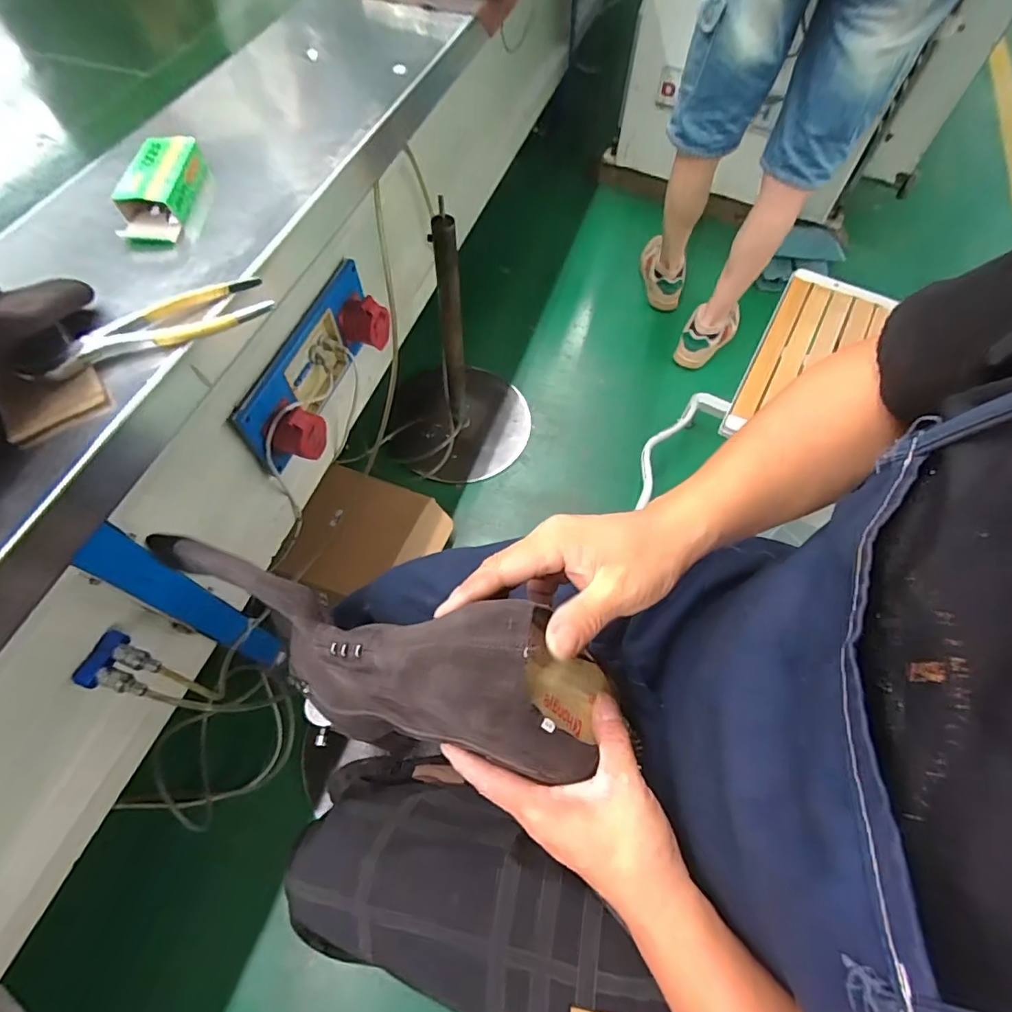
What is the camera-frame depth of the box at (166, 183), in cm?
52.1
